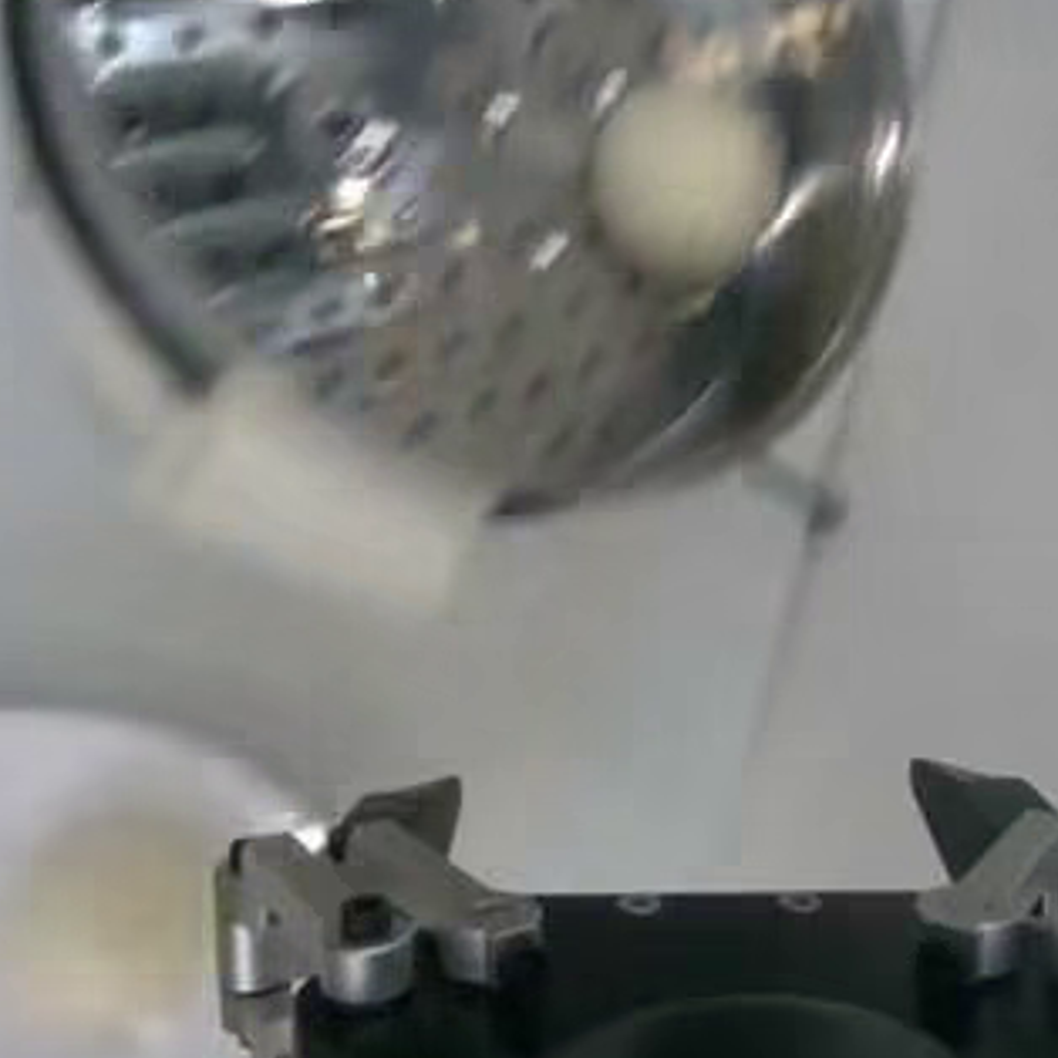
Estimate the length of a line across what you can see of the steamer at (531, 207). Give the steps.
True size ≈ 28.3 cm
Edges: (52, 207), (908, 207)
Size in the image = 908 − 52 = 856 px
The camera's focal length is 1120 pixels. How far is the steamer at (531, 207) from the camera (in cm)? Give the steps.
Depth = focal length × true size ÷ size in the image = 1120 × 28.3 ÷ 856 = 37.0 cm
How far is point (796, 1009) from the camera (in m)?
0.138
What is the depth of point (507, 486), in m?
0.375
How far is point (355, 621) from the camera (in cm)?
51.6
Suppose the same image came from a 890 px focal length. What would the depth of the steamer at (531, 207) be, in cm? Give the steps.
Depth = focal length × true size ÷ size in the image = 890 × 28.3 ÷ 856 = 29.4 cm
